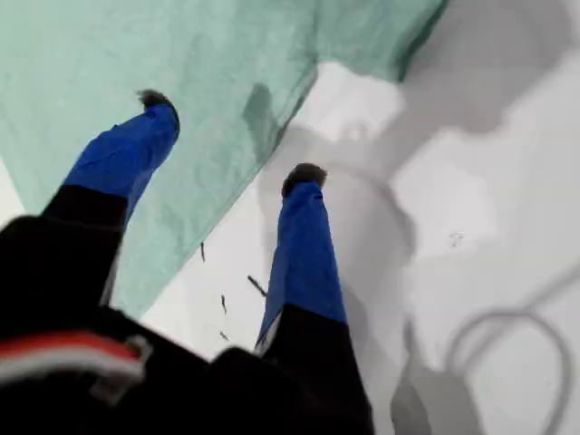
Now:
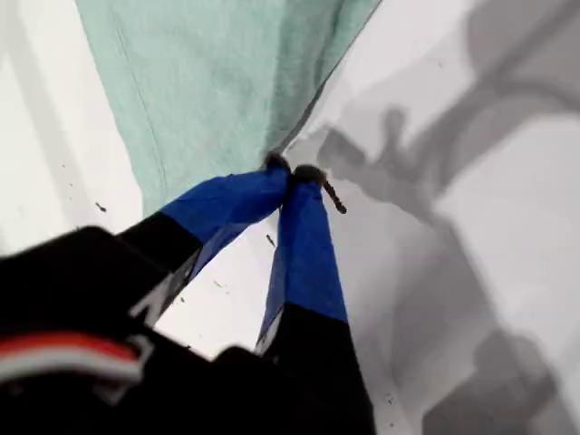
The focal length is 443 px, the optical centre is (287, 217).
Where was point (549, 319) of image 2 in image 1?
[417, 328]
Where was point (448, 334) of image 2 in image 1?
[369, 361]
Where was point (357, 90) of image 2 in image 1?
[272, 221]
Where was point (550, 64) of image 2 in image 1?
[365, 187]
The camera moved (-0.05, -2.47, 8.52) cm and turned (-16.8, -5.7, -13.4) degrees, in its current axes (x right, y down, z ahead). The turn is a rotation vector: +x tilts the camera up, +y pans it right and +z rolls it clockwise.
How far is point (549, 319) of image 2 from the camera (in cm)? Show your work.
In image 1: (417, 328)
Lens distortion: small
Corrected for the turn = (417, 328) rotated by (16.8, 5.7, 13.4) degrees = (446, 230)
Disparity in x = 446 - 549 = -103 px
Pixels from centre = 446 - 287 = 159 px
Depth = (focal length × move right - pixels from centre × move ahead) / disparity = (443 × (-0.05) - 159 × 8.52) / (-103) = (-22.15 - 1354.68) / (-103) = -1376.83 / (-103) = 13.4 cm
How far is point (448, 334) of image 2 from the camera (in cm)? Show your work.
In image 1: (369, 361)
Lens distortion: small
Corrected for the turn = (369, 361) rotated by (16.8, 5.7, 13.4) degrees = (390, 248)
Disparity in y = 248 - 334 = -86 px
Pixels from centre = 248 - 217 = 31 px
Depth = (focal length × move down - pixels from centre × move ahead) / disparity = (443 × (-2.47) - 31 × 8.52) / (-86) = (-1094.21 - 264.12) / (-86) = -1358.33 / (-86) = 15.8 cm
